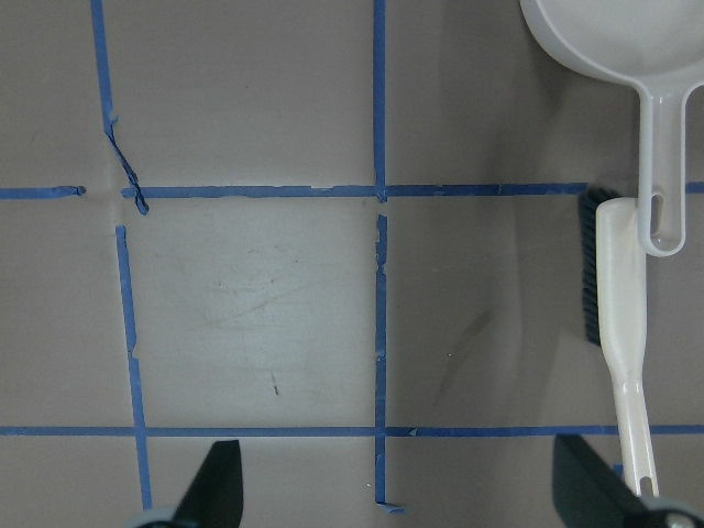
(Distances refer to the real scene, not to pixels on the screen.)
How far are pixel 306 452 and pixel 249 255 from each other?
8.20 inches

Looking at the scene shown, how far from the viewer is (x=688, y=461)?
514 mm

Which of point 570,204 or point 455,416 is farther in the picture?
point 455,416

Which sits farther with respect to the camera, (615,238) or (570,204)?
(570,204)

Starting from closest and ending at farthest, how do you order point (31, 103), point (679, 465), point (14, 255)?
point (31, 103)
point (14, 255)
point (679, 465)

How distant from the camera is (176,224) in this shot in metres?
0.467

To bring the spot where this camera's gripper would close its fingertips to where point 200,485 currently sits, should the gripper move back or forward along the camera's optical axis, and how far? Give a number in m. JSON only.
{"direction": "back", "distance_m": 0.042}

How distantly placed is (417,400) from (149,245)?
0.970 feet

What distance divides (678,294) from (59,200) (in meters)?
0.578

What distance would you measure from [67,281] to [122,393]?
0.121m

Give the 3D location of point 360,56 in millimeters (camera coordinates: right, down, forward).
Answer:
(5, -179, 436)

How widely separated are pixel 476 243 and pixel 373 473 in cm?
25.5

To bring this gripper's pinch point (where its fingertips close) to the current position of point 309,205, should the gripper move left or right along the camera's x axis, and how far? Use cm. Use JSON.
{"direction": "left", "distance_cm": 5.3}

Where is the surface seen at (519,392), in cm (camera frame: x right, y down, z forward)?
(16.1, 12.3, 50.0)

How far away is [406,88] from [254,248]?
7.72 inches

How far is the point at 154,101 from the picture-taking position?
444 mm

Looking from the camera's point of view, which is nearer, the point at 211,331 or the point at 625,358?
the point at 625,358

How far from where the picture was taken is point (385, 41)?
43.3cm

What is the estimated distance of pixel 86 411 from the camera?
507 millimetres

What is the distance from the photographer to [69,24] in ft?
1.415

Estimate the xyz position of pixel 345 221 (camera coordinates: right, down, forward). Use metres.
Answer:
(-0.008, -0.041, 0.466)

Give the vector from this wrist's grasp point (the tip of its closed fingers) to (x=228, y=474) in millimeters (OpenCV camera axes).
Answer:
(-45, -4, -30)

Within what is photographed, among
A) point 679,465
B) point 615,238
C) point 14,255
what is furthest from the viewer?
point 679,465

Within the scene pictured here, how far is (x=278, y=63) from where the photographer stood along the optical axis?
1.433 ft

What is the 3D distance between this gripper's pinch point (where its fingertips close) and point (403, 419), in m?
0.361

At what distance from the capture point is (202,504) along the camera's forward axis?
4.40 inches

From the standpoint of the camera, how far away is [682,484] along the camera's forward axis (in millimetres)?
520
